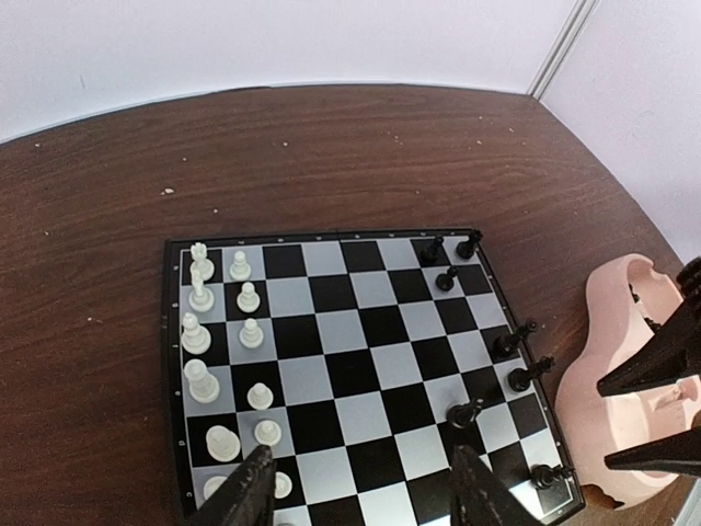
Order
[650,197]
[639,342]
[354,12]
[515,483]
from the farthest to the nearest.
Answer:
[650,197], [354,12], [639,342], [515,483]

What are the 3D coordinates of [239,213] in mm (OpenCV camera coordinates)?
(-109, -54, 316)

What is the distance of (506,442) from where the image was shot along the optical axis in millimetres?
235

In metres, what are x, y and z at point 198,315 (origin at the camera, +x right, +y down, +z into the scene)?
(-0.111, 0.029, 0.236)

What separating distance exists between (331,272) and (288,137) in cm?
19.7

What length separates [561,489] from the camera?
22.0 centimetres

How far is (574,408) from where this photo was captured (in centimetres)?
25.7

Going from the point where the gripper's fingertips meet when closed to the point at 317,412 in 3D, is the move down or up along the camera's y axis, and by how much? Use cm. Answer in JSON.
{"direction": "down", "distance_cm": 3.5}

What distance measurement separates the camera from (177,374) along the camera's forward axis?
210 millimetres

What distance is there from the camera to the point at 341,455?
0.681ft

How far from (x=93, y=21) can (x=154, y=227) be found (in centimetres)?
28.4

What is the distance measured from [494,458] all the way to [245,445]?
168mm

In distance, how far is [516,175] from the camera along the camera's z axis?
1.538 feet

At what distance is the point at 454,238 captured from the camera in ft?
1.113

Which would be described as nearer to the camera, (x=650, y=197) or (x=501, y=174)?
(x=501, y=174)

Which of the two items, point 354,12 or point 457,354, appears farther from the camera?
point 354,12

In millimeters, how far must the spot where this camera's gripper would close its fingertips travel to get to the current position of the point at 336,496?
129

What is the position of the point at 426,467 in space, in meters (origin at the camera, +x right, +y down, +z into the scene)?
(0.043, 0.126, 0.214)

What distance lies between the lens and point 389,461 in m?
0.212

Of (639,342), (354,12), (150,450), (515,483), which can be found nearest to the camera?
(150,450)

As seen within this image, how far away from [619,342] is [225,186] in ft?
1.306

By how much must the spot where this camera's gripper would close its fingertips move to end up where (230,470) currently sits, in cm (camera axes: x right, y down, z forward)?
(-7.7, 6.2, 9.3)

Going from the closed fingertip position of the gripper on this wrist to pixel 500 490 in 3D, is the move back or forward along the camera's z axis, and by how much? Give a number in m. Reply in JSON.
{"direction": "back", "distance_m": 0.026}

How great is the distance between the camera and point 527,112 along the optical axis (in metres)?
0.630

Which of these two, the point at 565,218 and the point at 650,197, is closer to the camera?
the point at 565,218

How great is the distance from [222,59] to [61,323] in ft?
1.255

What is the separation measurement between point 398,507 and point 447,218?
280 millimetres
